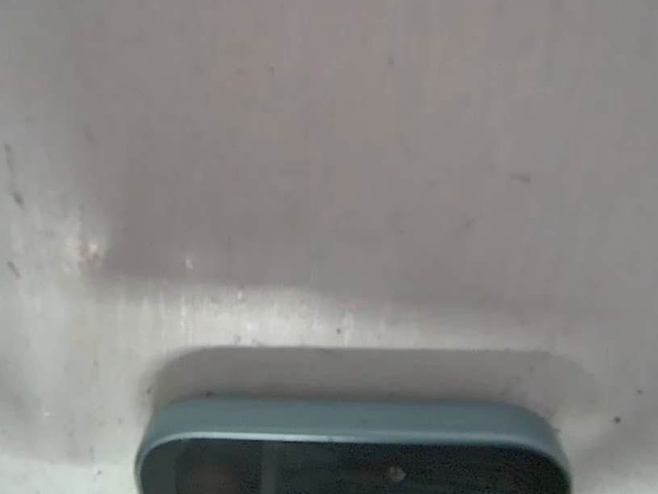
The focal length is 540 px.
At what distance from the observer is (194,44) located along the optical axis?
0.216 feet

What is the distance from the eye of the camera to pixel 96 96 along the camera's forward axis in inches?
2.70

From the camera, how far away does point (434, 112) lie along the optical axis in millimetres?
71

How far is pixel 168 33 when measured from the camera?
6.5 centimetres

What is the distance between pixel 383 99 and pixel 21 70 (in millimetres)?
47

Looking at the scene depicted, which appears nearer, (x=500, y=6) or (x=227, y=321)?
(x=500, y=6)

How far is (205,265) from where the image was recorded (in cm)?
8.1

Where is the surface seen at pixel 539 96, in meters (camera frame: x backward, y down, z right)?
(-0.070, -0.018, 0.026)

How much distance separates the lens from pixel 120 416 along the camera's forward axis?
0.096 metres

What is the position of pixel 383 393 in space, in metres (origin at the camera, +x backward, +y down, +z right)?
(-0.094, 0.023, 0.009)

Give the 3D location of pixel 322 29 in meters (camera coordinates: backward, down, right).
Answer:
(-0.066, -0.025, -0.001)

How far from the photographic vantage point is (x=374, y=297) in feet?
0.277

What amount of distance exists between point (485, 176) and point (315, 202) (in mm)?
23

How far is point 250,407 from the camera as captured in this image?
91 millimetres

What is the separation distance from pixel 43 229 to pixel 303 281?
0.131ft

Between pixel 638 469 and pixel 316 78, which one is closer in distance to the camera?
pixel 316 78

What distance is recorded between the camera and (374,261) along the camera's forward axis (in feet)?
0.267

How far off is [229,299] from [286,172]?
0.022 m

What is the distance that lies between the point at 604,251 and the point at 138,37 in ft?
0.228
